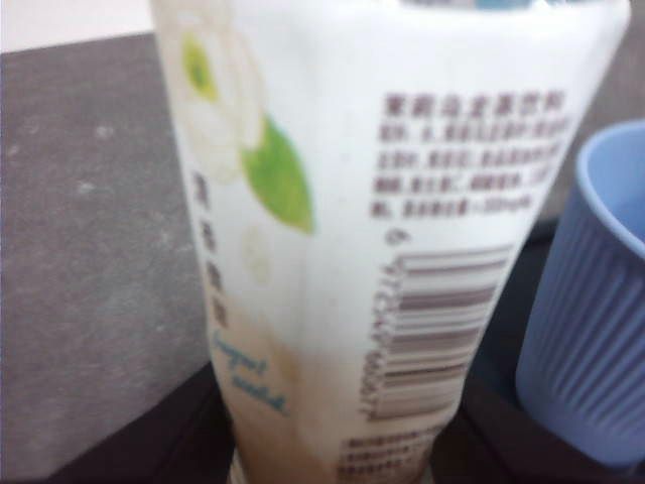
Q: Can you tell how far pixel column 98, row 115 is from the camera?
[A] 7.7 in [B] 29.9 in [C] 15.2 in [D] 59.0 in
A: C
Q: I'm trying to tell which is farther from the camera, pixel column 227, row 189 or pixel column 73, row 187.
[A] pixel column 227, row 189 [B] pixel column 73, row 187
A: B
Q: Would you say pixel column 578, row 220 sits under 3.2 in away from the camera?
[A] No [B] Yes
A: A
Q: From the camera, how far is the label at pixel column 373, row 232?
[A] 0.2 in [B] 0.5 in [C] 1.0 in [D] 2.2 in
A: D
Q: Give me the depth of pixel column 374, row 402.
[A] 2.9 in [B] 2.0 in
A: A
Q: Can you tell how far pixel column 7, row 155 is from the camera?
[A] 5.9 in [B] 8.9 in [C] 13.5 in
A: C
